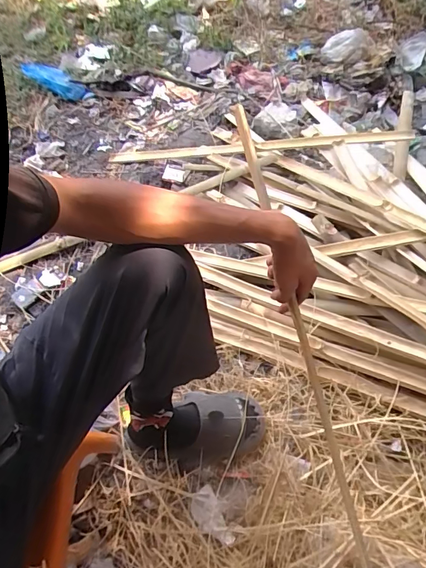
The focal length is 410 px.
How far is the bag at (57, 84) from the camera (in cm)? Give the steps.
Endpoints: (24, 63), (86, 98)
True span ≈ 24.3 cm
Apparent span = sqrt((86 - 24)^2 + (98 - 63)^2) = 71 px
Distance = focal length * true span / apparent span = 410 * 24.3 / 71 = 140.3 cm
